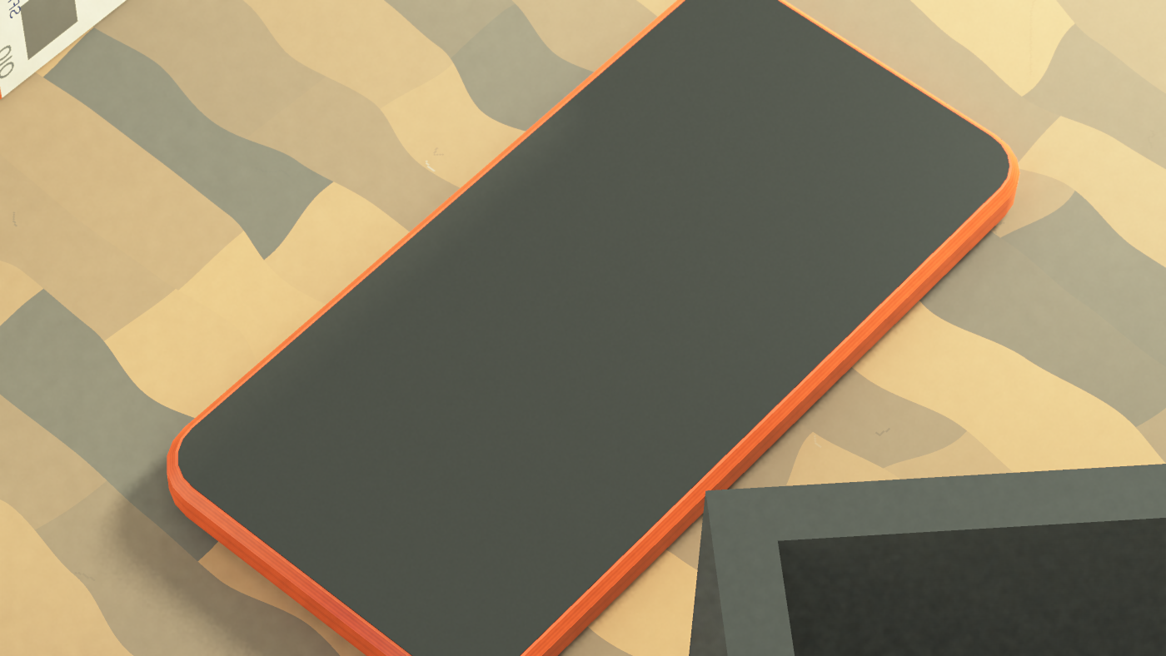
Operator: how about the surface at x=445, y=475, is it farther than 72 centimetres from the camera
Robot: no
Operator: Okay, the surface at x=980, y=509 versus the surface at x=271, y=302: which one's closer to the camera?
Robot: the surface at x=980, y=509
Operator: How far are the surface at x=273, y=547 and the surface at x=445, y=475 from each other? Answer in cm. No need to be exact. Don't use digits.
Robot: three centimetres
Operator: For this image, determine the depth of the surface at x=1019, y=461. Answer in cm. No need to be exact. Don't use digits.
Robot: fifty-eight centimetres
